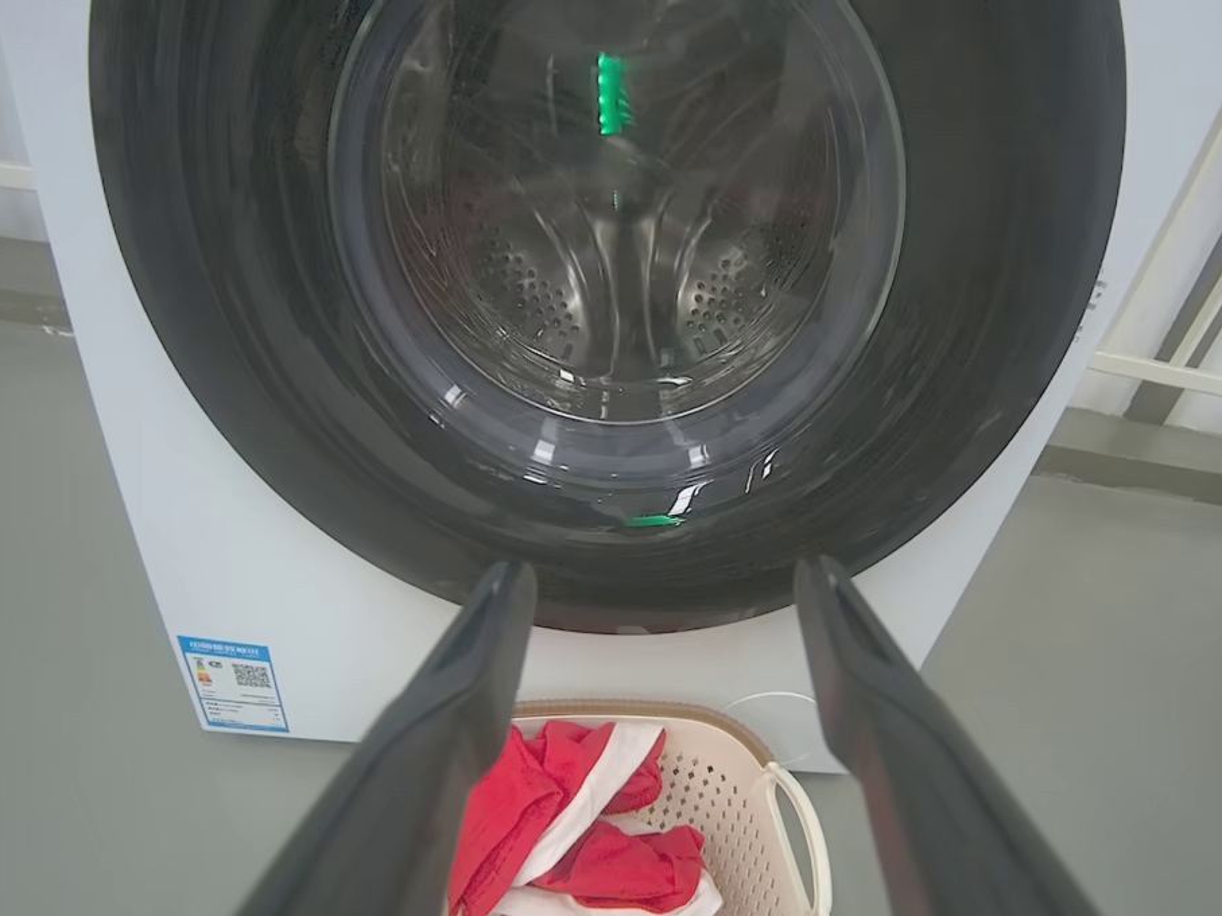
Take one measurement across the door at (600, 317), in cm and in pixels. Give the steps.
True size ≈ 48.9 cm
Edge pixels: (150, 317), (1081, 317)
Size in the image = 1081 - 150 = 931 px
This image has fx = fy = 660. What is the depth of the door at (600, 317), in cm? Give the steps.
Depth = focal length × true size / size in the image = 660 × 48.9 / 931 = 34.7 cm
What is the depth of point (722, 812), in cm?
50.6
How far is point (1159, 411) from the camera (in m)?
1.38
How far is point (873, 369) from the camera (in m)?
0.38
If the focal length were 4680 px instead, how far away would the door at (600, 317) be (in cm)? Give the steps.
Depth = focal length × true size / size in the image = 4680 × 48.9 / 931 = 245.8 cm
